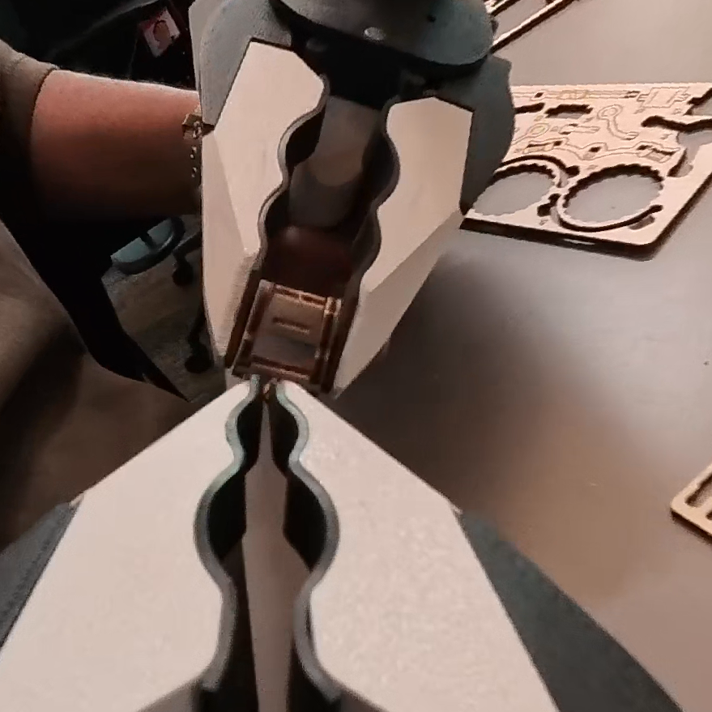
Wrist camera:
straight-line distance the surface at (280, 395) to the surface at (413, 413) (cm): 12.3
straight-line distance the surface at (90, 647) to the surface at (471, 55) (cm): 20.3
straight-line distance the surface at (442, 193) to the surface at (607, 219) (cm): 10.9
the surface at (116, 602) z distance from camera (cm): 7.3
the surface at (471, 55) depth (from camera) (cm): 21.7
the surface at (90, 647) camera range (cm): 6.6
